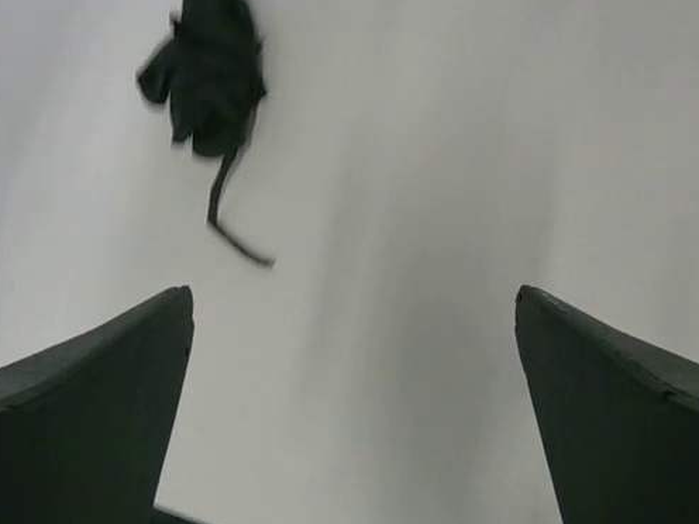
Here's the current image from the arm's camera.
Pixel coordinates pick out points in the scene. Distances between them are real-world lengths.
The distance from the point at x=502, y=447 to the point at x=553, y=358 is 26 cm.
The distance from the point at x=544, y=419 to the point at x=89, y=110 is 59 cm.
The distance from the point at x=138, y=445 to the point at x=694, y=7 is 45 cm.
